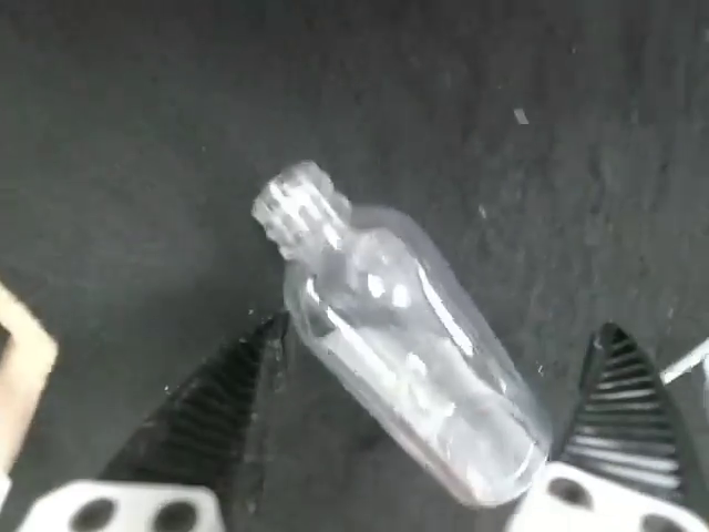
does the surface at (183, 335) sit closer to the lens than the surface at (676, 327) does Yes
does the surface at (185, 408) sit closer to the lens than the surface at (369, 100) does Yes
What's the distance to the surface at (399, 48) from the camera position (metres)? About 0.132 meters
